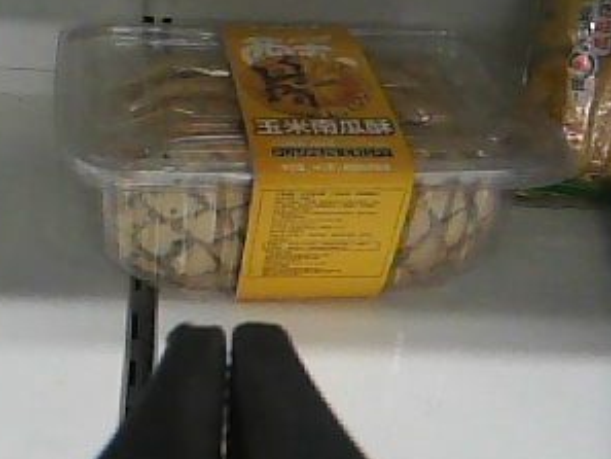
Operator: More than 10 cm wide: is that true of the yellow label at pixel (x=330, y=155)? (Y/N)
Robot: N
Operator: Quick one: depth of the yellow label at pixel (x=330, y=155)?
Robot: I'd estimate 0.448 m.
